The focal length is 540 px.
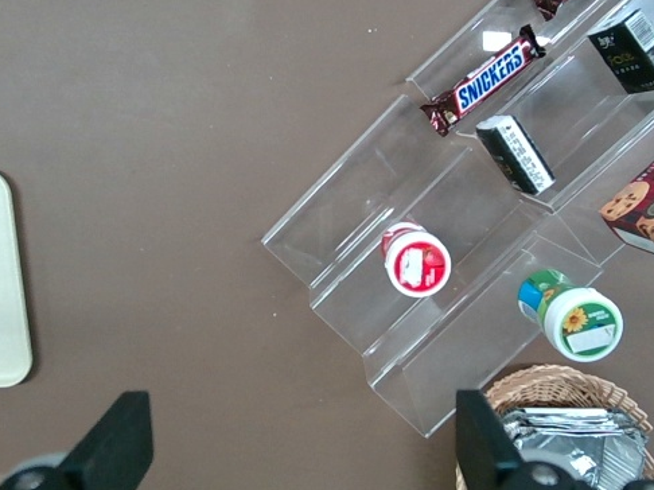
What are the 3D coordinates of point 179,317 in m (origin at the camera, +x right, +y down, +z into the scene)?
(-0.171, 0.083, 0.631)

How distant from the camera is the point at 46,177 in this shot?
60.2 cm

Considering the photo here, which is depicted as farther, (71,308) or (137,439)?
(71,308)

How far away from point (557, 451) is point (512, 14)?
0.488m

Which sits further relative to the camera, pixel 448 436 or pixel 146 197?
pixel 448 436

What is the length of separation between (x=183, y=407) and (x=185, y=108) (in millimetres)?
349

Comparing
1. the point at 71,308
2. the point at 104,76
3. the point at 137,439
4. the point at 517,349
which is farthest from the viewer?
the point at 71,308

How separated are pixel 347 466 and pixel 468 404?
22.99 inches

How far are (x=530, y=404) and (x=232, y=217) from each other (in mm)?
402

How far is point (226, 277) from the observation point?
622mm

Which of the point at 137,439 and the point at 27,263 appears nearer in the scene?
the point at 137,439

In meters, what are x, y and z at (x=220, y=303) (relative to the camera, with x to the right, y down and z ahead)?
(-0.124, 0.068, 0.628)

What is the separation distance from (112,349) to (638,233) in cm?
55.4

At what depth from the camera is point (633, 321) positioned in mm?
630

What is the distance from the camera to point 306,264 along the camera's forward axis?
0.616 m

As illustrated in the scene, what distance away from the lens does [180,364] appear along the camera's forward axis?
25.26 inches

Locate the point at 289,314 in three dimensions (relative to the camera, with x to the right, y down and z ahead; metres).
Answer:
(-0.043, 0.081, 0.631)

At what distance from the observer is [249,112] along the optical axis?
0.586 metres

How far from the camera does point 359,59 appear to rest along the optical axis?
22.61 inches

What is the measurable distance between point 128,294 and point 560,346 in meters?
0.465

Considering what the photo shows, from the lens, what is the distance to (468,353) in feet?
1.774

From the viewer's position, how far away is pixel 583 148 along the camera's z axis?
58.0cm

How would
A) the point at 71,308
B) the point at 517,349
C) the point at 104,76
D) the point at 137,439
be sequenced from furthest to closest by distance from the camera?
1. the point at 71,308
2. the point at 104,76
3. the point at 517,349
4. the point at 137,439
